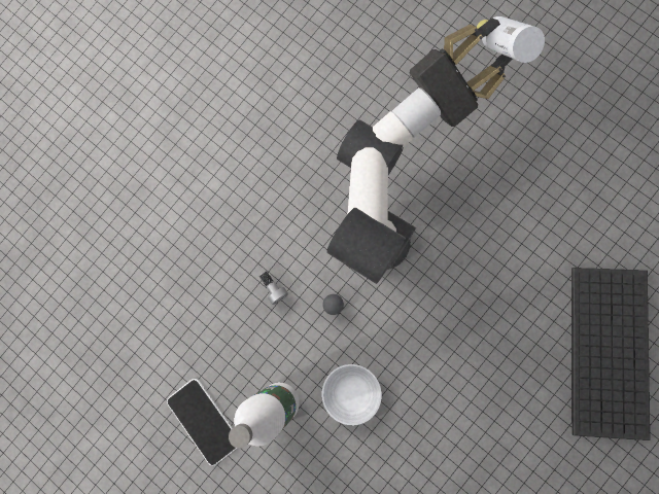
What distance separates the bolt at x=273, y=288 from the bowl at x=351, y=394? Answer: Looks like 9.8 inches.
Please tell me the depth of the phone at x=202, y=421 as seen from the camera. Answer: The camera is 42.9 inches from the phone at x=202, y=421.
In this picture, how far from the camera is the bolt at x=273, y=288? Answer: I'd say 42.7 inches.
Depth estimate for the bowl at x=351, y=394, please. Answer: Looks like 42.2 inches.
